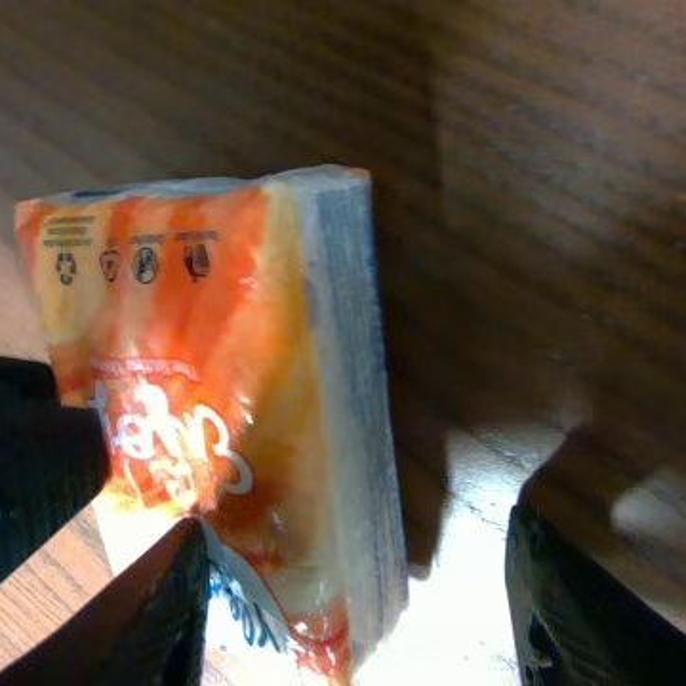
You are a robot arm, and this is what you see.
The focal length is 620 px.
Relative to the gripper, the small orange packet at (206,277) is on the left.
